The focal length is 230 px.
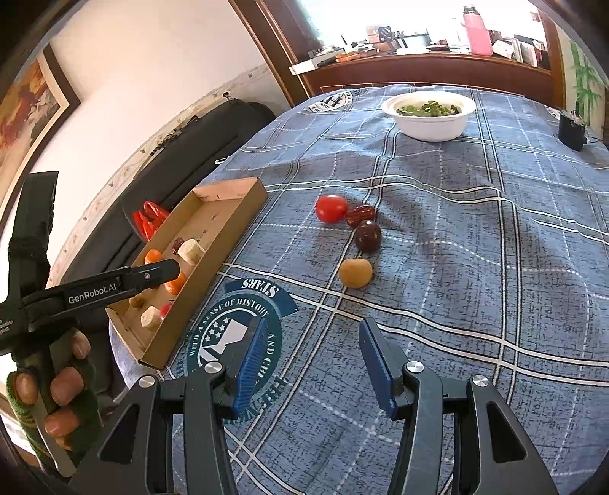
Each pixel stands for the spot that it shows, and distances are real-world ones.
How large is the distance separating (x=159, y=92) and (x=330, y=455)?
1.756 meters

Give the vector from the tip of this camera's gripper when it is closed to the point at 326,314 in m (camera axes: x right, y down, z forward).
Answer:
(0.012, 0.008, 0.065)

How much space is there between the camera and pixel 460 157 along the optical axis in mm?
242

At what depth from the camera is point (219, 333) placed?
225 millimetres

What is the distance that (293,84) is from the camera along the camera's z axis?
1213 mm

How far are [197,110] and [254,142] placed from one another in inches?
43.36

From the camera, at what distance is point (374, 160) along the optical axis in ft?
0.907

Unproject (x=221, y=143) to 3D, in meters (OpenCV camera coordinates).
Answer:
(-0.512, -0.678, 1.147)

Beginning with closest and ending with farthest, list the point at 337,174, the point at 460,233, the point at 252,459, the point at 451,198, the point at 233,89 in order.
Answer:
the point at 252,459, the point at 460,233, the point at 451,198, the point at 337,174, the point at 233,89

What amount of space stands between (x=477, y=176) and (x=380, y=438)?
257mm

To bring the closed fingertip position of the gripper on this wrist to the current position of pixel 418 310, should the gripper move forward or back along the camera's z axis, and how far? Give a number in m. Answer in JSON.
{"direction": "forward", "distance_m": 0.031}

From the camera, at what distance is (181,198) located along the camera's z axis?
1112mm

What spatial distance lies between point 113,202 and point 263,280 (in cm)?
144.9

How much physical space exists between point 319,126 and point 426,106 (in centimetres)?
25.3

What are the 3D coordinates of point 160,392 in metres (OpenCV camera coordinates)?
(-0.054, 0.047, 0.061)

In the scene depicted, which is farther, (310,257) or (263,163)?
(263,163)

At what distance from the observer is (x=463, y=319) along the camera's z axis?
137 millimetres

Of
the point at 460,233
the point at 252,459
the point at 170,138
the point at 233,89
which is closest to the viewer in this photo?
the point at 252,459

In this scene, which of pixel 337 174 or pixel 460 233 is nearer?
pixel 460 233

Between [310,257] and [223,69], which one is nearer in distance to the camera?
[310,257]

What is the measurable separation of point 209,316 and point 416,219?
0.243 meters

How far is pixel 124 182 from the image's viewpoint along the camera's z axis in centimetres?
106.3

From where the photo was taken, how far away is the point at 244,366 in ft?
0.261

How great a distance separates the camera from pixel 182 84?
39.87 inches

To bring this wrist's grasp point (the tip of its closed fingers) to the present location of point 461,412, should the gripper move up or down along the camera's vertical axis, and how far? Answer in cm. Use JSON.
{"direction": "down", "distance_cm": 1.8}

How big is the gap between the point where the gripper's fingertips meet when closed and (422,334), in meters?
0.081

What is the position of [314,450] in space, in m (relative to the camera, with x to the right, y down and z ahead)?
(0.003, 0.131, 0.124)
